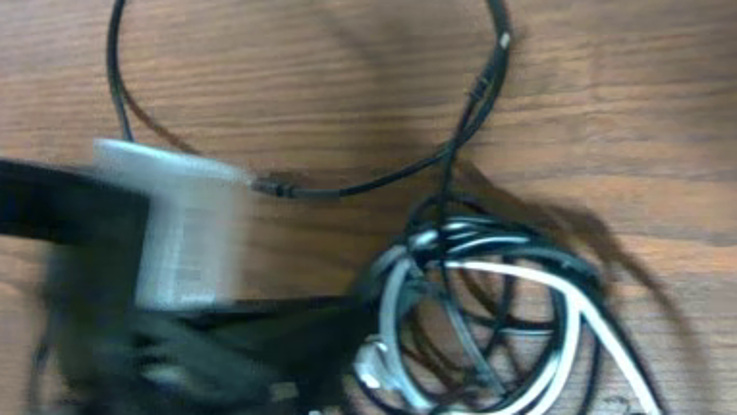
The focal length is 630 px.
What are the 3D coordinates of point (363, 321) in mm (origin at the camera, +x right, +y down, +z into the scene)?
(-2, 48, 264)

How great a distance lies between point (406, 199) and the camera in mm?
299

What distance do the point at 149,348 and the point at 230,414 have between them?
0.106 ft

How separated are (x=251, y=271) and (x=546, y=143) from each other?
164 millimetres

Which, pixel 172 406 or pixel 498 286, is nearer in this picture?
pixel 172 406

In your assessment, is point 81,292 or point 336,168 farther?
point 336,168

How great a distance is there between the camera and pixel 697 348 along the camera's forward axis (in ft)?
0.753

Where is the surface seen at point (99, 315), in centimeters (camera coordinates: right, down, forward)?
(-7.4, 3.1, 18.5)

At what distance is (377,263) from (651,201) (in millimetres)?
121

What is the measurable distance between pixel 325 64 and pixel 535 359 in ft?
0.597

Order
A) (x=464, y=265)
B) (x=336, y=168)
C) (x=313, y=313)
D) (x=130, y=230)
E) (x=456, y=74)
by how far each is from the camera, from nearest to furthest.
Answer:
(x=130, y=230) → (x=313, y=313) → (x=464, y=265) → (x=456, y=74) → (x=336, y=168)

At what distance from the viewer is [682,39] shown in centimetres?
25.2

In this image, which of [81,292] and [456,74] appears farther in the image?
[456,74]

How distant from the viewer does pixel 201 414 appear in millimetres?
179

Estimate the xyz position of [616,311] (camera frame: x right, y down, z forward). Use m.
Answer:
(0.103, 0.043, 0.247)

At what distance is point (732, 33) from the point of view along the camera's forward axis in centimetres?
24.2

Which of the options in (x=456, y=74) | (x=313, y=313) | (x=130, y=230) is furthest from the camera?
(x=456, y=74)

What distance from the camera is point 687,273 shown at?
0.773ft

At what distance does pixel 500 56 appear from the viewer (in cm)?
28.8

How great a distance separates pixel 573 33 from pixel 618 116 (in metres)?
0.044

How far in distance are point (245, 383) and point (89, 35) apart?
1.016 feet

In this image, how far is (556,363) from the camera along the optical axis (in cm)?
24.6

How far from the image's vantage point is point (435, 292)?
274 millimetres
